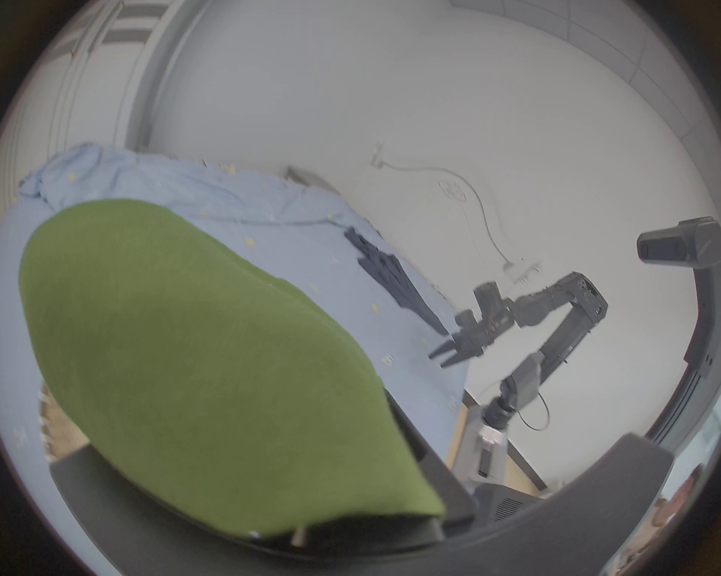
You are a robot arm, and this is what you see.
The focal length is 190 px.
how about the spot at pixel (515, 224), is it farther than 200 centimetres from the camera
No
How far is the spot at pixel (379, 134) from where the picture was taken?
129.6 centimetres
Can you see whether the spot at pixel (338, 299) or the spot at pixel (383, 143) is farther from the camera?
The spot at pixel (383, 143)
Tell me which of the spot at pixel (329, 180) and the spot at pixel (525, 367) sits nearer to the lens.
The spot at pixel (525, 367)
Camera distance of the spot at pixel (252, 256)?
49.2 centimetres
Between the spot at pixel (252, 256) and the spot at pixel (329, 180), what's the distance?
147.8 centimetres
